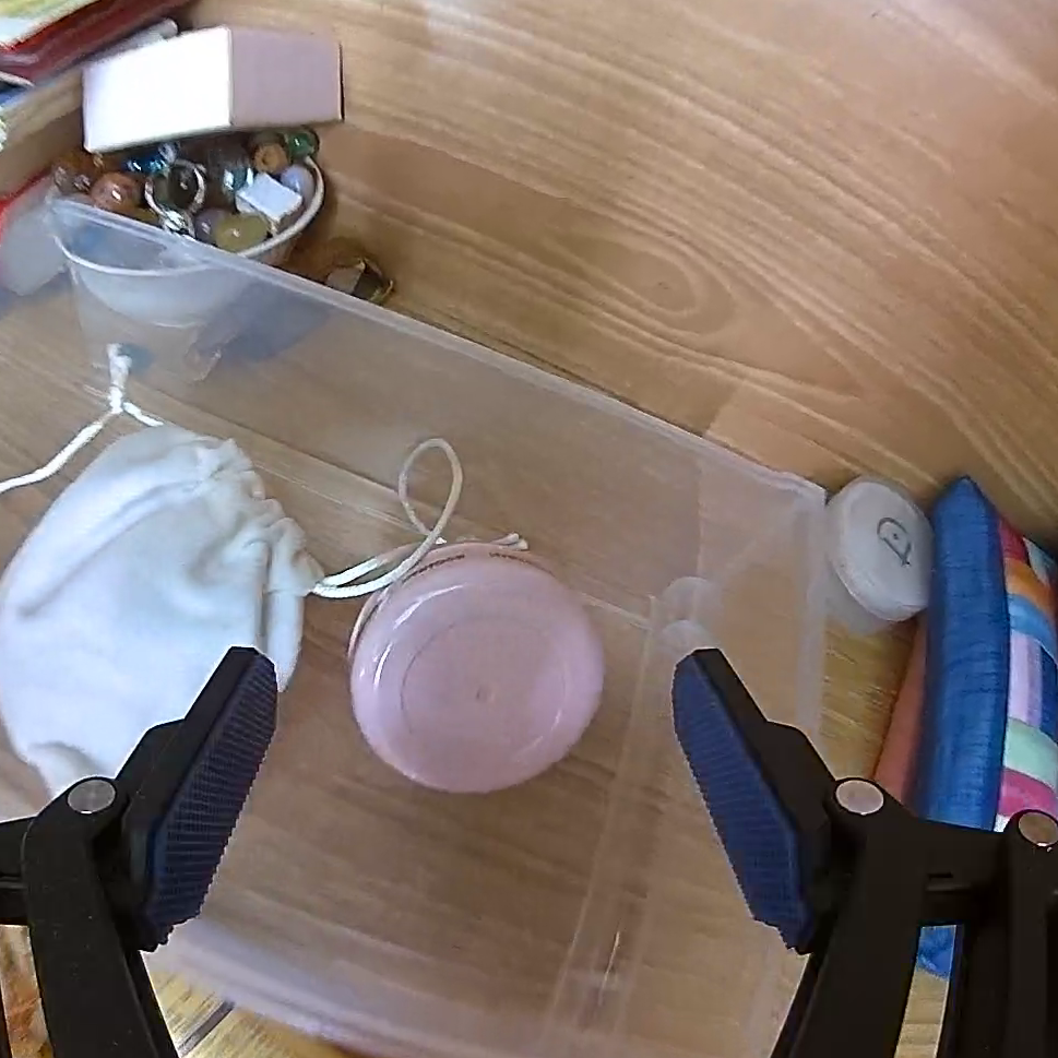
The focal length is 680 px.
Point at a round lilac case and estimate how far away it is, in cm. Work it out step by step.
Position in the image: (478, 655)
Edges: (371, 745), (577, 599)
Size in the image = sqrt((577 - 371)^2 + (745 - 599)^2) = 252 px
Physical size ≈ 6.0 cm
Distance = focal length * physical size / size in the image = 680 * 6.0 / 252 = 16.2 cm
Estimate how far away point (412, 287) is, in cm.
28.5
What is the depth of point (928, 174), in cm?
16.8
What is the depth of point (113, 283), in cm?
19.6
